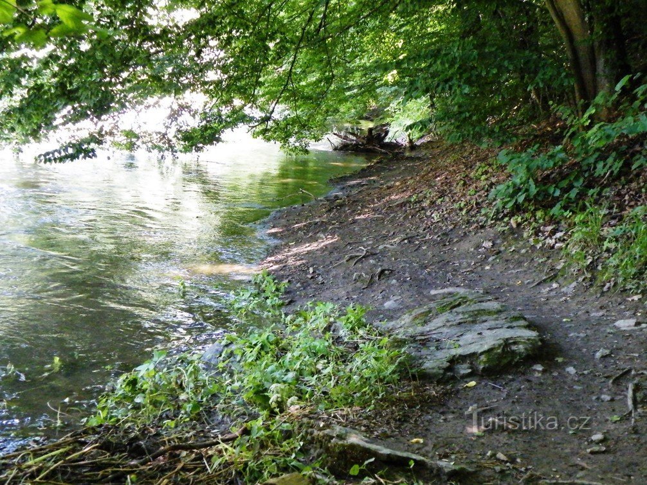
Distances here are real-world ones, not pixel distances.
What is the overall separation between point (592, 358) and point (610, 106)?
165 inches

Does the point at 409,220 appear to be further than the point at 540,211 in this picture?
Yes

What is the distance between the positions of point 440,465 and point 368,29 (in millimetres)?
9153

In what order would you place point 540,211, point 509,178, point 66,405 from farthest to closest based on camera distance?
point 509,178
point 540,211
point 66,405

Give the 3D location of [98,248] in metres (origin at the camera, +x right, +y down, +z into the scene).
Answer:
(-4.13, 0.12, 9.34)

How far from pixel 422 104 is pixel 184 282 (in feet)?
30.1

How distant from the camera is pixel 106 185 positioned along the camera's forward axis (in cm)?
1562

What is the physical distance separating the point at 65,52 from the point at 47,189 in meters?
9.44

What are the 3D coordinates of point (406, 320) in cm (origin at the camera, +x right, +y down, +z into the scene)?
(84, 79, 511)

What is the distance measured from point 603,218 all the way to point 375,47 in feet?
26.3

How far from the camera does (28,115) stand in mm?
6559

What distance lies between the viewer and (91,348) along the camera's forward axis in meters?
5.45

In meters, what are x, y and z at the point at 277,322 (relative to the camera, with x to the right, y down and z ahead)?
(-0.56, 0.97, 6.21)

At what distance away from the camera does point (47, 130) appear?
22.4ft

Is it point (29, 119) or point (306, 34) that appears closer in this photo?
point (29, 119)

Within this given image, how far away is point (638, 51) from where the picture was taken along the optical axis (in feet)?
26.7

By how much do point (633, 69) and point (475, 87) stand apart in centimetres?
242

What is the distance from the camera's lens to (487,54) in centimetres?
692

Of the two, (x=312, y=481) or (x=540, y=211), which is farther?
(x=540, y=211)

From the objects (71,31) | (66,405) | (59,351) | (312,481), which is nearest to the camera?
(71,31)

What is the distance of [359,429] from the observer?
10.4ft

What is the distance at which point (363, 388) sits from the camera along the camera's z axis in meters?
3.71

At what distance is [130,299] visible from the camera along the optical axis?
6996 millimetres
